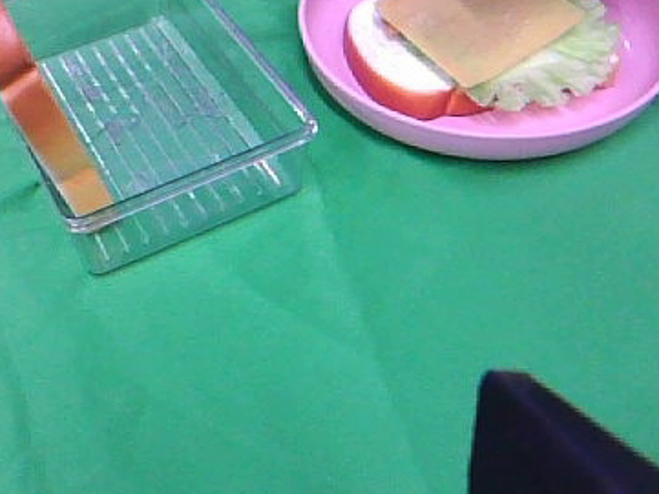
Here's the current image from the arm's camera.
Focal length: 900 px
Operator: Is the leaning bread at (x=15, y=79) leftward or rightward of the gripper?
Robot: left
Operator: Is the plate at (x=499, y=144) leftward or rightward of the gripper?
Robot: right
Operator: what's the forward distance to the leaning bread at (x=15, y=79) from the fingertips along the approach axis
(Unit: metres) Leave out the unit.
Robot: 0.28
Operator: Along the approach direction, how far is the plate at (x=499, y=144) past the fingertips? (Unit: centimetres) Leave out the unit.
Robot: 34
